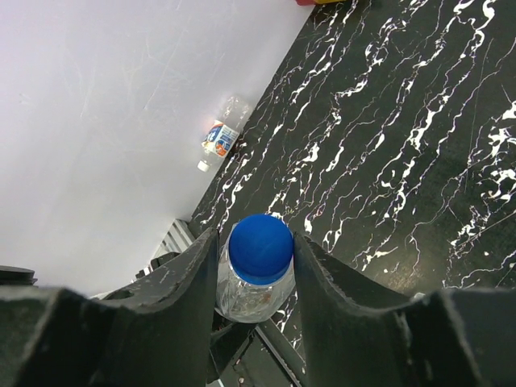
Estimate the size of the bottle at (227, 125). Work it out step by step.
Actual span ≈ 19.7 cm
Edges: (201, 170), (243, 100)
Span in the image = √((243 - 201)² + (170 - 100)²) = 82 px
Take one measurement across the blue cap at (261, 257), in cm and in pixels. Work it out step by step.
Actual span ≈ 3.1 cm
Edges: (261, 214), (261, 285)
Span in the image = 285 - 214 = 71 px
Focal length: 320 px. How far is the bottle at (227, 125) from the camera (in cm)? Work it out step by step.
Depth = focal length · actual span / span in the image = 320 · 19.7 / 82 = 76.9 cm
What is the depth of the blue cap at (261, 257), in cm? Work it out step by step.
Depth = focal length · actual span / span in the image = 320 · 3.1 / 71 = 14.0 cm
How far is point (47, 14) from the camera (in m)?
0.521
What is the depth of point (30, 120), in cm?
57.9
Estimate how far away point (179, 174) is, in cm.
80.0
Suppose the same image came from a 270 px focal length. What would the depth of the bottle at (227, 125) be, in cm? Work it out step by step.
Depth = focal length · actual span / span in the image = 270 · 19.7 / 82 = 64.9 cm
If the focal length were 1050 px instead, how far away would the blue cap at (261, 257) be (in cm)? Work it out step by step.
Depth = focal length · actual span / span in the image = 1050 · 3.1 / 71 = 45.8 cm
